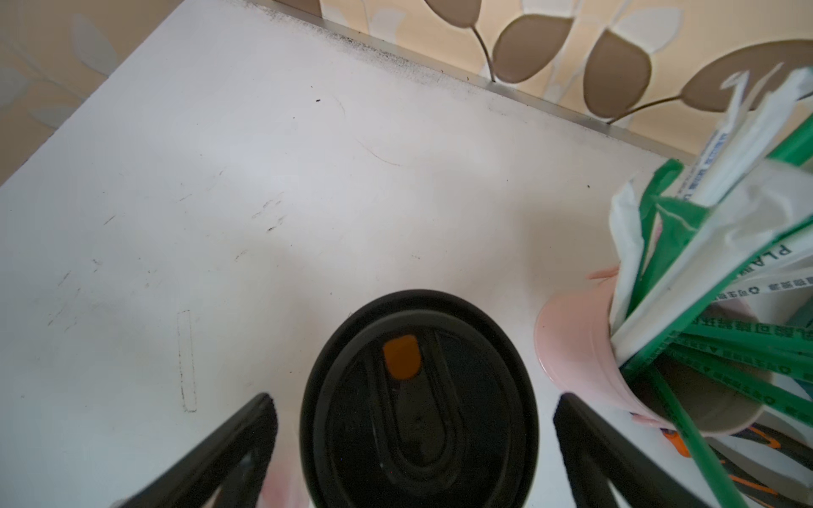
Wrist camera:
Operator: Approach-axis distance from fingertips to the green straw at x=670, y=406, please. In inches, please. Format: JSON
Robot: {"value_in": 1.7}
